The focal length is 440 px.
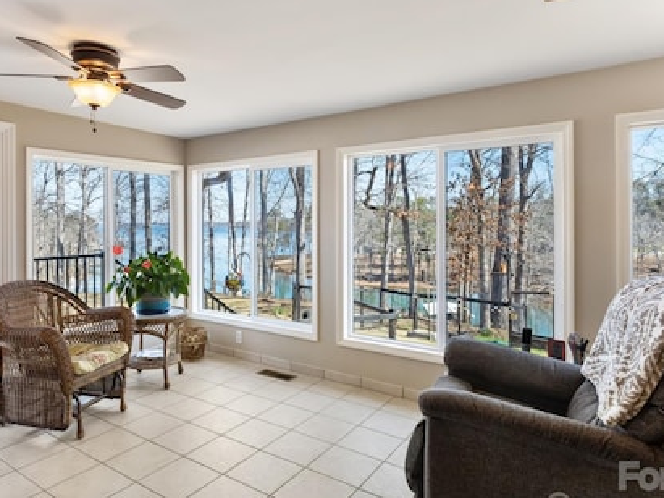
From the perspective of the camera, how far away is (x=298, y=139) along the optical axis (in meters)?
4.07

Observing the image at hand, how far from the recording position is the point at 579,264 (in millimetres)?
3081

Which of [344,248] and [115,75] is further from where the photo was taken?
[344,248]

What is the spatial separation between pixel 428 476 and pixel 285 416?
157 centimetres

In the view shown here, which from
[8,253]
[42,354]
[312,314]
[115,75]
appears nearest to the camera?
[115,75]

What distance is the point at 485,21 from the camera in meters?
2.15

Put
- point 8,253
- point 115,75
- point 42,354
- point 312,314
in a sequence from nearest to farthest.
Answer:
point 115,75, point 42,354, point 8,253, point 312,314

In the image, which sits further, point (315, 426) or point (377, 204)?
point (377, 204)

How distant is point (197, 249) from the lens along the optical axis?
4878 mm

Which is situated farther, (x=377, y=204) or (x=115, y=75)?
(x=377, y=204)

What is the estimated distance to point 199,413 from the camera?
3.20 metres

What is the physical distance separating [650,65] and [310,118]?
2375mm

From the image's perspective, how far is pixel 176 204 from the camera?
4.74 metres

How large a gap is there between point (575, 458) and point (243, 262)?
348cm

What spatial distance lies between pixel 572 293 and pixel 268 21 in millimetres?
2524

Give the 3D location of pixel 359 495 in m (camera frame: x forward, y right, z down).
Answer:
(2.39, 0.11, 1.24)

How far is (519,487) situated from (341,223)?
2.47 metres

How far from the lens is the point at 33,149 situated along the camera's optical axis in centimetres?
324

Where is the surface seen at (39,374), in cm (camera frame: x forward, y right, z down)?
(266, -190, 81)

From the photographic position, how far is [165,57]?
2.33 m

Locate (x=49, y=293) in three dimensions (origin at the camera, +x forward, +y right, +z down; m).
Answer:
(3.19, -2.23, 0.35)

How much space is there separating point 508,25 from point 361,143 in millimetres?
1698

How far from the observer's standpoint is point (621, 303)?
2.26 metres
